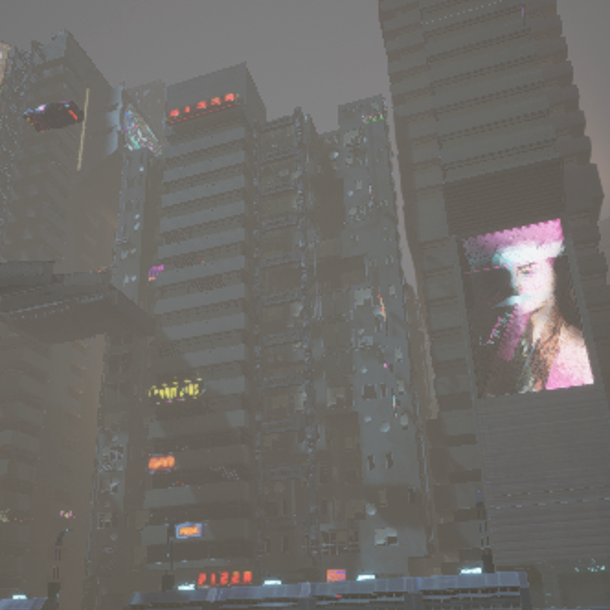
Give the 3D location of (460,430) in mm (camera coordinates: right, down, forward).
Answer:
(12625, 10354, 46389)

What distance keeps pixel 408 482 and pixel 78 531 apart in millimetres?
39577

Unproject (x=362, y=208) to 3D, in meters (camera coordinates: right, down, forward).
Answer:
(5.53, -8.59, 57.80)

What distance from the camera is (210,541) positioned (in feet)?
144

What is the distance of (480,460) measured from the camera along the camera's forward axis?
41787 millimetres

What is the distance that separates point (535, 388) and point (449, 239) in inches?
775

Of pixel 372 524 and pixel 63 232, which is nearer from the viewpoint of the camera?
pixel 372 524

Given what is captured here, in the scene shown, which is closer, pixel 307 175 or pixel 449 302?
pixel 449 302

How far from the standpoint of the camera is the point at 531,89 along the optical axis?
2062 inches

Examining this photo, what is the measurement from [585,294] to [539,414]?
1220 centimetres

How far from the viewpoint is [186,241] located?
192ft

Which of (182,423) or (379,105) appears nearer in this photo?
(182,423)

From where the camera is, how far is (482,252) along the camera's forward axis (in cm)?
6819

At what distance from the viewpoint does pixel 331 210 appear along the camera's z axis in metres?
62.5

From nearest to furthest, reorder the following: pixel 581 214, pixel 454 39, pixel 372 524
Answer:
pixel 372 524
pixel 581 214
pixel 454 39

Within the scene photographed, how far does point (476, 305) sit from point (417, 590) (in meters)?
43.7

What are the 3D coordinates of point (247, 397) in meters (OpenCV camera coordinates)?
(-4.95, 8.24, 50.17)

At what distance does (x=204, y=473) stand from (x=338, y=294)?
19.8 m

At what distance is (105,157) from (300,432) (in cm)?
4657

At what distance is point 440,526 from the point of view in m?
43.3

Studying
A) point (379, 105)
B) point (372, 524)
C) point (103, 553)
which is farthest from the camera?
point (379, 105)

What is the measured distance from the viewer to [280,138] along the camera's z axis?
6518cm

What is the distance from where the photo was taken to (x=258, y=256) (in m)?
56.1
